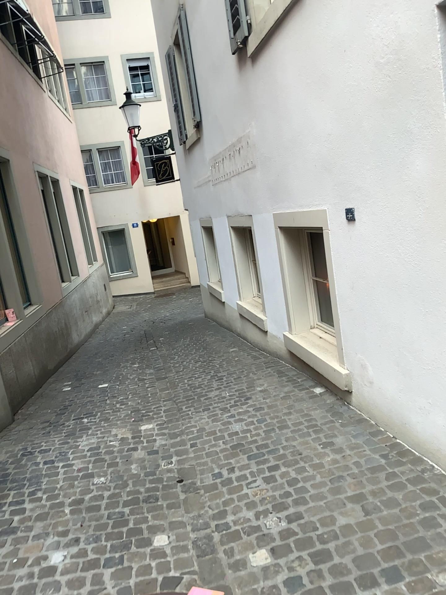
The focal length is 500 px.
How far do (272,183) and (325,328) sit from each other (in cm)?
136

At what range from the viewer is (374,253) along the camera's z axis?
2859 mm

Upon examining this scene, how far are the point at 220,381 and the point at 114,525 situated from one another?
2425 mm

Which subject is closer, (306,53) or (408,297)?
(408,297)

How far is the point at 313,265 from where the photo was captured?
443cm

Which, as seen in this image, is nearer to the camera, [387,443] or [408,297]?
[408,297]

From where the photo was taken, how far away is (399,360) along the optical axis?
279cm

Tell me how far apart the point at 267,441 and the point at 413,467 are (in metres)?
0.99

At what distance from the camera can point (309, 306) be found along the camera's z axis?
15.0ft

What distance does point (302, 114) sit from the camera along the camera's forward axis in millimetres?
3434

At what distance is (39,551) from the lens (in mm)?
2469

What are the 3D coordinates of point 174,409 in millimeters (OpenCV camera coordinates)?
(-416, 1030, 4332)

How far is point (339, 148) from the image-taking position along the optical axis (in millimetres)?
3010

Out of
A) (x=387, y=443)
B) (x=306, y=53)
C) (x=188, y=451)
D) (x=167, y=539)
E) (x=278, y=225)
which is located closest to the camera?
(x=167, y=539)

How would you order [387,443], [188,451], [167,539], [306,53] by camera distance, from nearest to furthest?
[167,539] → [387,443] → [306,53] → [188,451]

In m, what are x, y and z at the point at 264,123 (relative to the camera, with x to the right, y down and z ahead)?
(0.37, -1.44, 4.27)

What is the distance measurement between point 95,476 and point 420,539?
1986mm

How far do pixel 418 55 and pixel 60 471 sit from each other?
316 cm

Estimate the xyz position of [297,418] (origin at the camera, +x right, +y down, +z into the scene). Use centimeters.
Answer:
(55, 92, 359)

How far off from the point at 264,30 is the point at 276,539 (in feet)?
11.5

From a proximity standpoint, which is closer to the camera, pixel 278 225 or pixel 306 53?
pixel 306 53

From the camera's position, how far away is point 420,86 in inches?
84.3

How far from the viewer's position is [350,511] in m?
2.39
